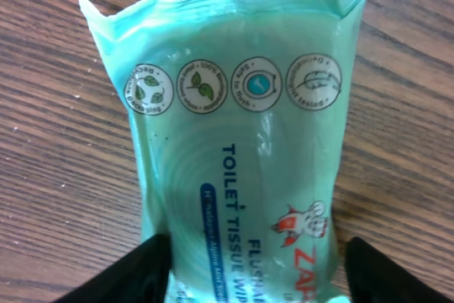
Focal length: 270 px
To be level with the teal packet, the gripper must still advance 6 mm.
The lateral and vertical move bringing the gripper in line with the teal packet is 8 mm left and 60 mm up.
